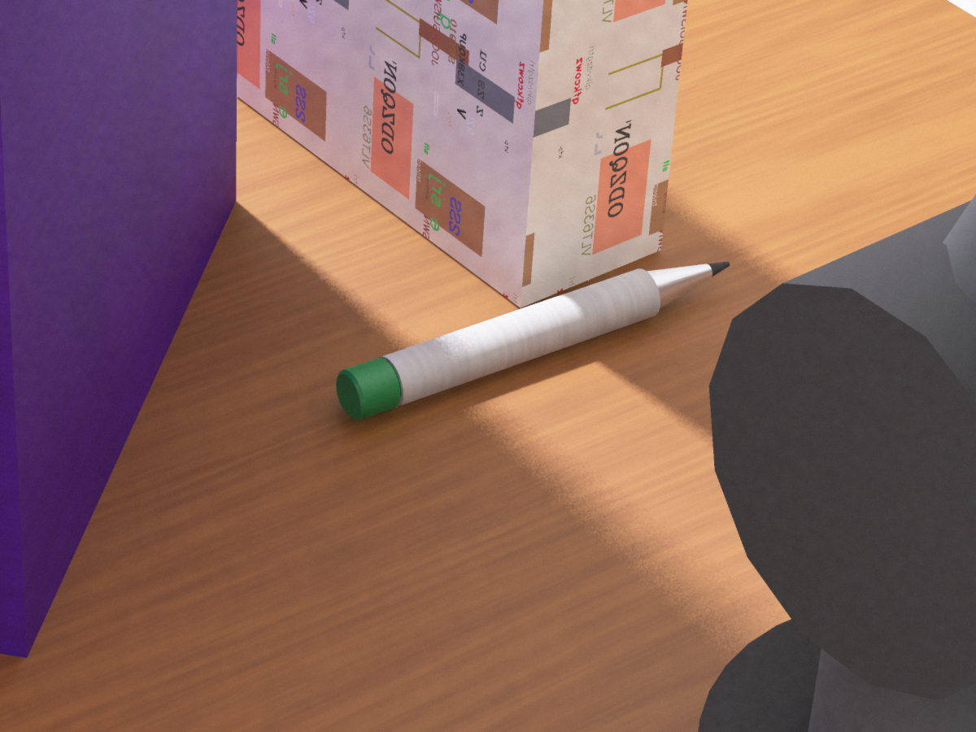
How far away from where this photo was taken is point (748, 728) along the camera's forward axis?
28.38 inches

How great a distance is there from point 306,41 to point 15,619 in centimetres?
27.1

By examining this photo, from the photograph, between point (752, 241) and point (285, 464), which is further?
point (752, 241)

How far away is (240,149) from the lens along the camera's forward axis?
99.1 centimetres

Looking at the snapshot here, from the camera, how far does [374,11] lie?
3.058 ft

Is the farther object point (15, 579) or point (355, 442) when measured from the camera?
point (355, 442)

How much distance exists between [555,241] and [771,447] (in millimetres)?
277

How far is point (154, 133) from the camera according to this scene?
838 mm

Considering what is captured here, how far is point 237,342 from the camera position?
2.956ft

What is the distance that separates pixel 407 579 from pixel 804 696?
13.2cm

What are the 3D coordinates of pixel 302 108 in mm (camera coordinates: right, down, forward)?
(-62, -86, 986)

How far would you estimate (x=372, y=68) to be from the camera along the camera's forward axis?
94.4cm

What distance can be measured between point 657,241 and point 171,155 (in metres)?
0.173

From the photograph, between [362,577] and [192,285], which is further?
[192,285]

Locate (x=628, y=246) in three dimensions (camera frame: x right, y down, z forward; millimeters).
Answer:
(45, -38, 942)

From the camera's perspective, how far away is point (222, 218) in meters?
0.948

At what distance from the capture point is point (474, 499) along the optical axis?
0.844 m
